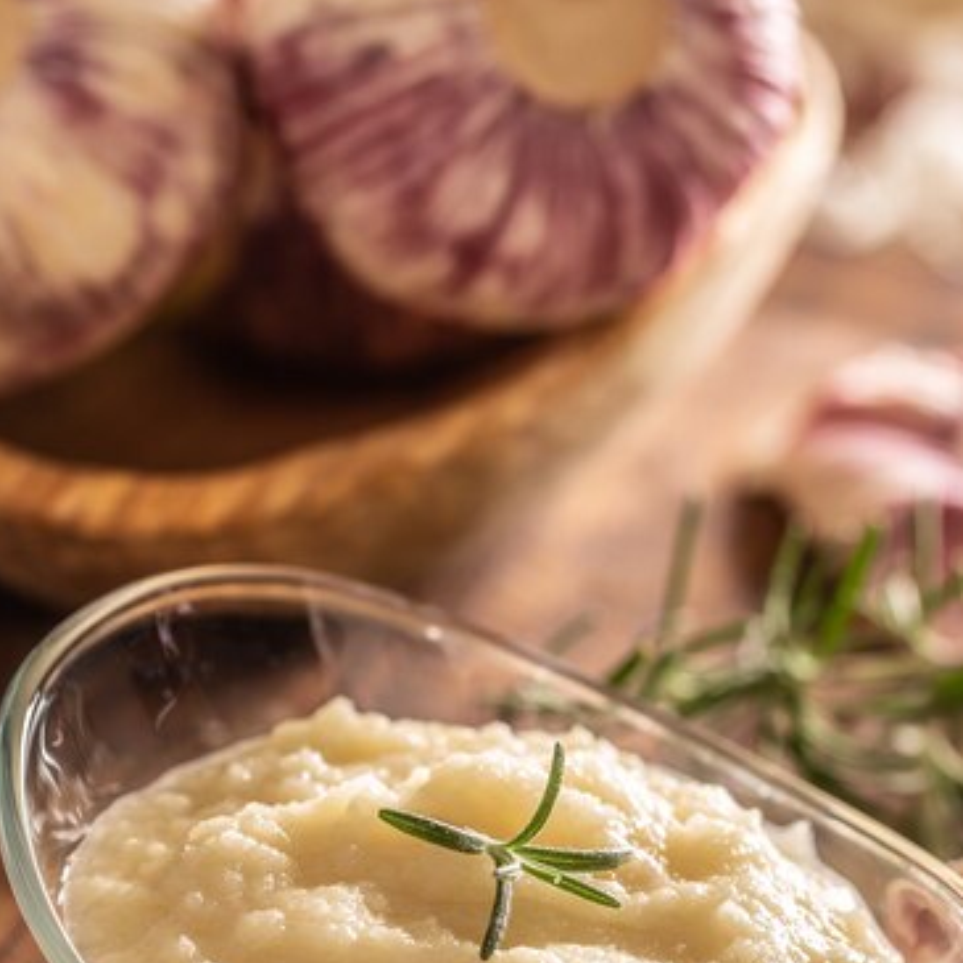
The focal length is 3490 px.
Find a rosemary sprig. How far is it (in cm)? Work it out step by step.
Pixel: (521, 856)
Edge pixels: (378, 816), (623, 864)
Apparent span = sqrt((623 - 378)^2 + (864 - 816)^2) = 250 px
Actual span: about 2.4 cm
Distance from the camera = focal length * actual span / apparent span = 3490 * 2.4 / 250 = 33.5 cm
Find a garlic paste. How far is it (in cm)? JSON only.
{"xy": [404, 922], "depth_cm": 33.1}
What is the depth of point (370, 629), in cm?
38.4
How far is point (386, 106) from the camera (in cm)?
41.1
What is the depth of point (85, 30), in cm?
41.0
